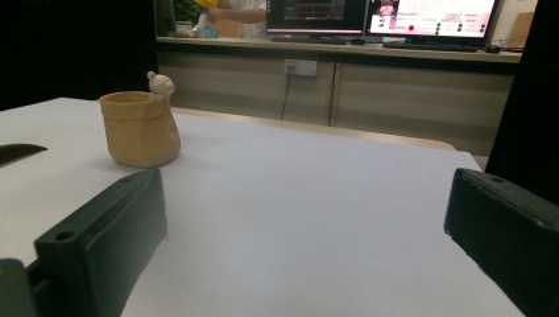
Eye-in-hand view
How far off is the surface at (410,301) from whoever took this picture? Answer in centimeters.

Maybe 18.3cm.

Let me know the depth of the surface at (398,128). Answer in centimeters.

About 146.6cm.

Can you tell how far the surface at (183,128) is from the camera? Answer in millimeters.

Close to 462mm.

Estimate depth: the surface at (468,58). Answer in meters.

Close to 1.045m.

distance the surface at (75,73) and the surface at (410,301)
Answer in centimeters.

approx 121.7cm

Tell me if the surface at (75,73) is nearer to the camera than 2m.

yes

